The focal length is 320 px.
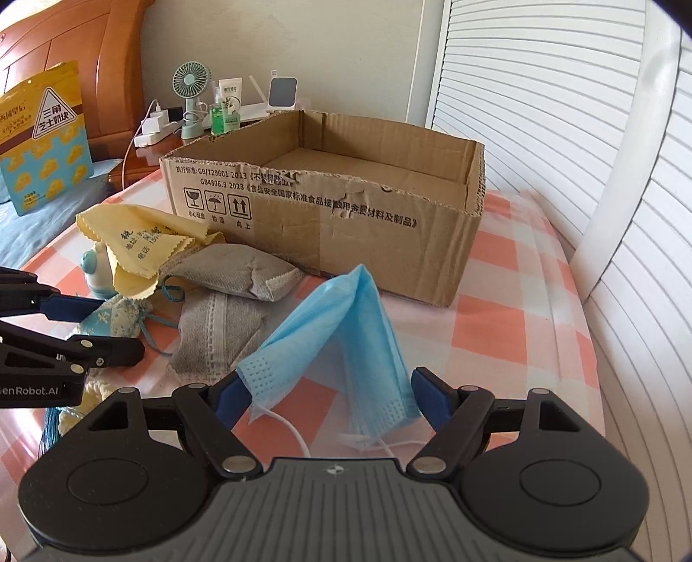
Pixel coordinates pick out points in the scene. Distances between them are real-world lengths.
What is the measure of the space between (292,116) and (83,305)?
352 mm

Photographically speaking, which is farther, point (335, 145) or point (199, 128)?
point (199, 128)

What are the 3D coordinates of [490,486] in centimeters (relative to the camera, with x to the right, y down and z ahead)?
(2.9, 3.5, 4.7)

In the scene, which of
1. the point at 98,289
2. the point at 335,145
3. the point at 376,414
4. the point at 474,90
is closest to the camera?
the point at 376,414

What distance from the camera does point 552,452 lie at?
0.05 metres

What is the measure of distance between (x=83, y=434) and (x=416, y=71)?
1061 millimetres

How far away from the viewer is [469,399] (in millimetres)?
85

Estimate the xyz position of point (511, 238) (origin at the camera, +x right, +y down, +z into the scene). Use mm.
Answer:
(191, -62, 308)

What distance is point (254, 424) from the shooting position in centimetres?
15.6

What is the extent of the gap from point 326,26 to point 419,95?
35.7 centimetres

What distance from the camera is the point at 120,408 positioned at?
0.07 metres

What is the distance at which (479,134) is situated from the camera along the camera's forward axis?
0.58 metres

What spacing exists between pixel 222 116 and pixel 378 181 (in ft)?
1.86

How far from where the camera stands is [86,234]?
6.19 inches

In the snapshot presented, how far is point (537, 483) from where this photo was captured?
44 millimetres

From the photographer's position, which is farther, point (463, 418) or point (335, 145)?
point (335, 145)

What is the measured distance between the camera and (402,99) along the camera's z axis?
85.6 cm
